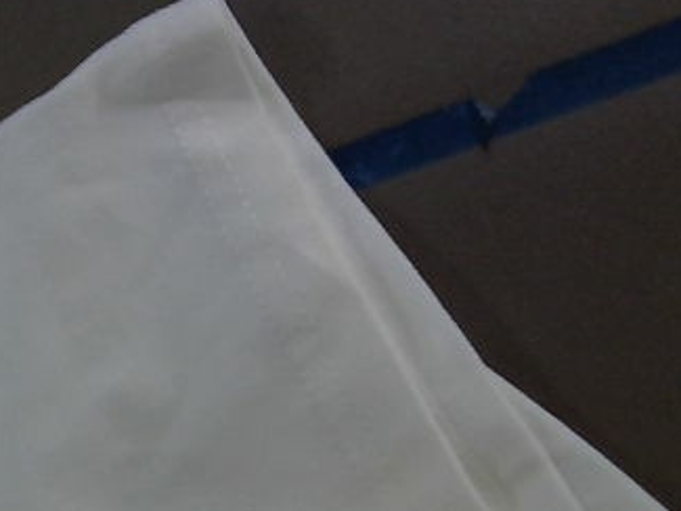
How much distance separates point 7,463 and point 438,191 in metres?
0.107

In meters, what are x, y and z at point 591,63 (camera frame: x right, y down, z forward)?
(0.048, -0.037, 0.197)

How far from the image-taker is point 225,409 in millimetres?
192

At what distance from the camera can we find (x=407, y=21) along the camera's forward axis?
0.672 ft

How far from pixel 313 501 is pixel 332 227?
0.054 m

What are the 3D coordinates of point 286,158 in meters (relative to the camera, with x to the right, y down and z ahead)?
(-0.011, -0.020, 0.196)

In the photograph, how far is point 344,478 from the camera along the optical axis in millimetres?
189

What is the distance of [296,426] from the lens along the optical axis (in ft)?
0.624

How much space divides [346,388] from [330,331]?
0.012 meters

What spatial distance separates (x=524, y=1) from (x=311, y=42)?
1.71 inches

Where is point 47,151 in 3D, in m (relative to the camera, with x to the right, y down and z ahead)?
(-0.062, -0.022, 0.200)

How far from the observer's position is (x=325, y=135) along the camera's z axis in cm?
20.5

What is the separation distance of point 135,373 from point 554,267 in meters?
0.086

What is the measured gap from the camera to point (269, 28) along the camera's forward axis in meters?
0.209

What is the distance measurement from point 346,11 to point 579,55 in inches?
1.87

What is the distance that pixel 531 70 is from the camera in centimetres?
20.0

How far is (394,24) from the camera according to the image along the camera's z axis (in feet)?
0.673

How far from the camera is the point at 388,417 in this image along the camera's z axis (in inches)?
7.43
